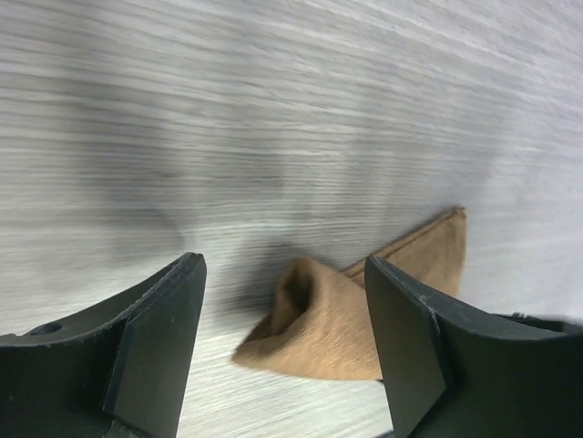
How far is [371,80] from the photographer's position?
0.17 metres

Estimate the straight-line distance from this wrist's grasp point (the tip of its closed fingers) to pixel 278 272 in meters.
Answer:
0.04

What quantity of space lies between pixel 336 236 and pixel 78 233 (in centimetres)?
12.6

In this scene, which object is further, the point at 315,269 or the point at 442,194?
the point at 442,194

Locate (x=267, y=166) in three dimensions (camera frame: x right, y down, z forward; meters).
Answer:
(-0.011, -0.025, 0.164)

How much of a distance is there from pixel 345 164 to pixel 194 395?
0.15 meters

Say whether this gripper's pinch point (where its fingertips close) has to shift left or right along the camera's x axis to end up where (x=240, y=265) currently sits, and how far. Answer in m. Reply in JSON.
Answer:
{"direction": "left", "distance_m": 0.022}

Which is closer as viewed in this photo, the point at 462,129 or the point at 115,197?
the point at 115,197

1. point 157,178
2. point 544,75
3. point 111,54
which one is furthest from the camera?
point 544,75

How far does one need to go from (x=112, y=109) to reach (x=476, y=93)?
0.20m

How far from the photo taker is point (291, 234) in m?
0.19

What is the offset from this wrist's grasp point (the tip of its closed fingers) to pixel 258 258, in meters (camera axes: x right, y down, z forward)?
(-0.014, 0.001, 0.032)

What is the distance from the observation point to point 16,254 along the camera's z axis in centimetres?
12.7

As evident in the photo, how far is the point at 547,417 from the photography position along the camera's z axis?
5.1 centimetres

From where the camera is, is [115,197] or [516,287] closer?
[115,197]

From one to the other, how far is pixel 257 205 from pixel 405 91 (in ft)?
0.33

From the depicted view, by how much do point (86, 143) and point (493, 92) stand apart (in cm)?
22.8

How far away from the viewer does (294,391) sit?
0.793ft

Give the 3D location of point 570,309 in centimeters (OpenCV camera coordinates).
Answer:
(37.1, 11.8, 47.2)

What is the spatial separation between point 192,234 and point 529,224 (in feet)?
0.99

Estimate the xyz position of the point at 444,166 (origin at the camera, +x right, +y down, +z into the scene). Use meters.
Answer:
(0.096, -0.035, 0.226)

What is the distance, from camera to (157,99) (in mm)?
130

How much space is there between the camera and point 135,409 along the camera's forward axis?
0.08 metres

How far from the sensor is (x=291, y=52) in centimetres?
14.8

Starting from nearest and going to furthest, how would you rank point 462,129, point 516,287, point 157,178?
point 157,178 → point 462,129 → point 516,287

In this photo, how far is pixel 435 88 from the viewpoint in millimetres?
196

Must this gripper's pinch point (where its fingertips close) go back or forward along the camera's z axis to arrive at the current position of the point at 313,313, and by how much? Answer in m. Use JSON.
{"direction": "forward", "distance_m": 0.023}
